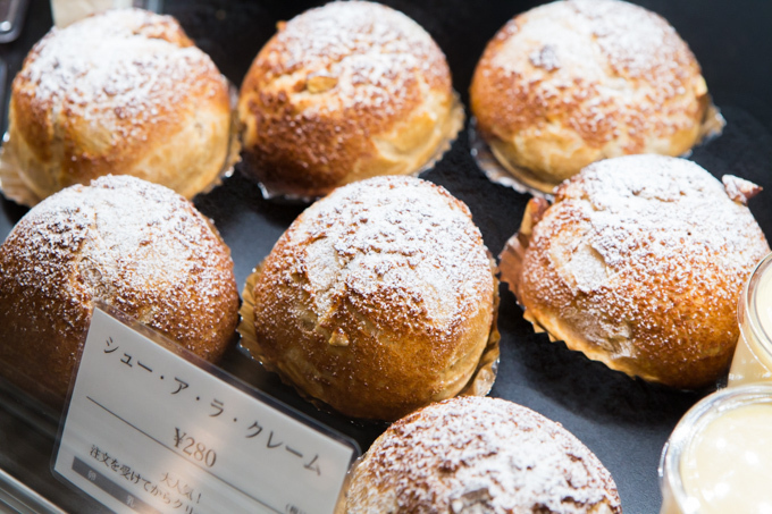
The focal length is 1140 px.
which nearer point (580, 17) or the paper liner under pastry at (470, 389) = paper liner under pastry at (470, 389)
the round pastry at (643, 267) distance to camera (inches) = 15
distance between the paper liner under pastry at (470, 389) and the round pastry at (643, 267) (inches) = 3
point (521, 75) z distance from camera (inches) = 17
